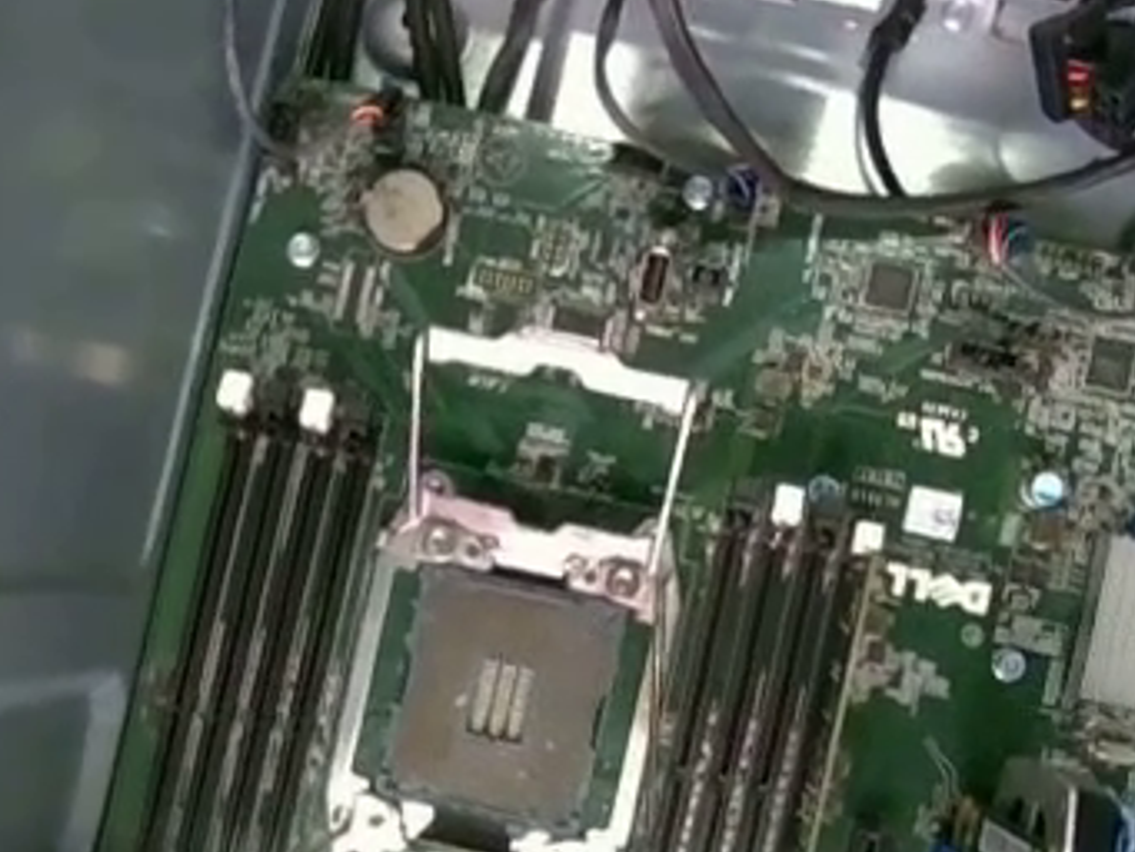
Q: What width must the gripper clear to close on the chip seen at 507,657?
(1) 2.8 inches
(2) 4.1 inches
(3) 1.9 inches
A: 3
